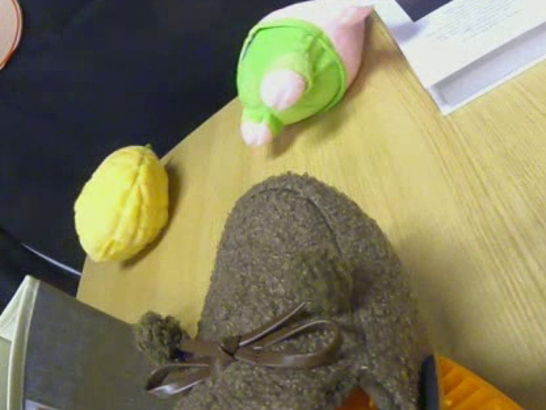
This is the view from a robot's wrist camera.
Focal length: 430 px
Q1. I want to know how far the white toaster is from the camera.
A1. I don't see the white toaster anywhere in the frame.

Q2. distance the surface at (509,371) and the surface at (507,107)
A2. Roughly 22.3 cm in a straight line.

Q3. Find which of the surface at (108,197) and the surface at (433,83) lies farther from the camera.
A3. The surface at (108,197) is further away.

Q4. Give a pixel on the yellow knitted ball, and its distance along the optical axis in centimeters.
A4. (120,203), 54.0 cm

